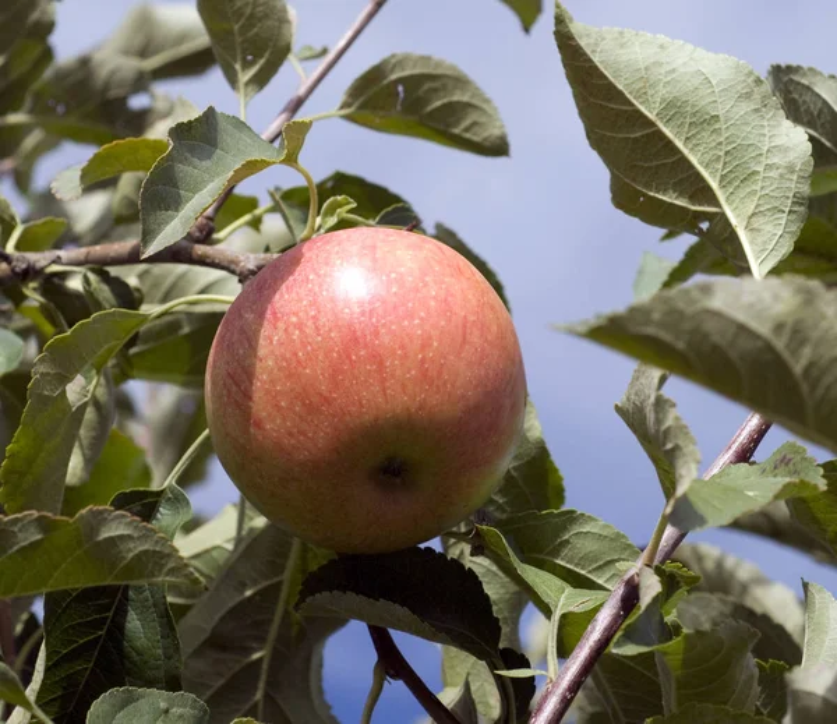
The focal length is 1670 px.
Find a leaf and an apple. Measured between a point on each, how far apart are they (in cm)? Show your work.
Leaf: at (408, 597), depth: about 40.8 cm
Apple: at (367, 389), depth: about 38.4 cm
Offset across the image: about 5.2 cm
Depth offset = 40.8 - 38.4 = 2.4 cm
Total distance = sqrt(offset across the image^2 + depth offset^2) = sqrt(5.2^2 + 2.4^2) = 5.7 cm
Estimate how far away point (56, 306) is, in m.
0.525
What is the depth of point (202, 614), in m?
0.480
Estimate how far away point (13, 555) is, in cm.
36.1
